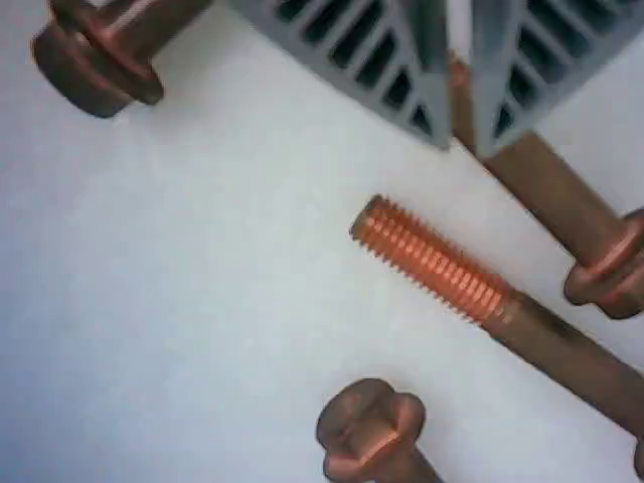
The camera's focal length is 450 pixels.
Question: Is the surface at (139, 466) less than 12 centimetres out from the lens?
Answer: No.

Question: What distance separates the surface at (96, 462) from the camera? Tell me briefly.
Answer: Roughly 16.1 centimetres from the viewpoint.

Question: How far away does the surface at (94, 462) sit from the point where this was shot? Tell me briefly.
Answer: 16.0 centimetres, roughly.

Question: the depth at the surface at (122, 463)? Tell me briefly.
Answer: It's 16.1 centimetres away.

